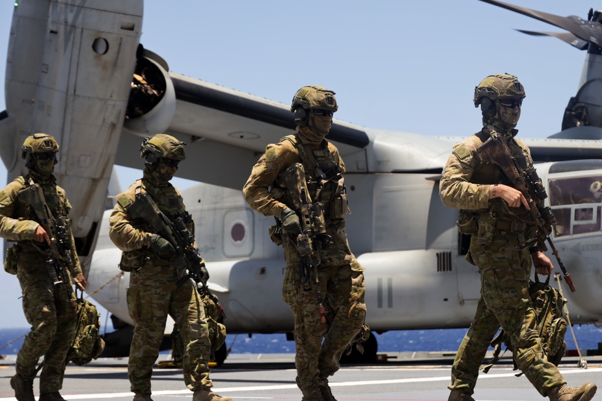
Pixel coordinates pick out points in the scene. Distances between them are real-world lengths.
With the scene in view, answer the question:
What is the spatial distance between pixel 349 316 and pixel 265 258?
700 inches

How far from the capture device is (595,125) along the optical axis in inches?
1318

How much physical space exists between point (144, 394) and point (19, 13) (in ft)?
34.2

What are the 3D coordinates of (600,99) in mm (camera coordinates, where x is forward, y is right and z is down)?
(33676, 5492, -1851)

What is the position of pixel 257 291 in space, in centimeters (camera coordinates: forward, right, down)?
(2843, -68, 141)

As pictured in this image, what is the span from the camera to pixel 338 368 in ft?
38.1

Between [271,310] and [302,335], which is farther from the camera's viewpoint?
[271,310]

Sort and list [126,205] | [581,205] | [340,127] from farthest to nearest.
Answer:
[340,127] → [581,205] → [126,205]

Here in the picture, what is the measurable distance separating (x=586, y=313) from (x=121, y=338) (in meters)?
11.7

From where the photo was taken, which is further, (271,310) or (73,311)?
(271,310)

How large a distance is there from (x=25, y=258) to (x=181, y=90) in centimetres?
1149

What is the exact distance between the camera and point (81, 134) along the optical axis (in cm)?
2237

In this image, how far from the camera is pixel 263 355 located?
3828cm

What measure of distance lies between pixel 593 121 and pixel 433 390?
18.7 meters

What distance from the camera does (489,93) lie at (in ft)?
37.3

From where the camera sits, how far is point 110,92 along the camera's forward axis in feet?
72.9

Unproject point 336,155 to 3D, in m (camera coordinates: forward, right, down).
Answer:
(12.27, 0.24, -0.30)

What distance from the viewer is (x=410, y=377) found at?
1960 centimetres

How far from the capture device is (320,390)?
11.5 metres

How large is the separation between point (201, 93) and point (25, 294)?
473 inches

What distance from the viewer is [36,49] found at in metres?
22.2

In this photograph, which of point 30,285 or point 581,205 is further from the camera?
point 581,205

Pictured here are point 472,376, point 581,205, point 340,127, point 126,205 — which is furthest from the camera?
point 340,127
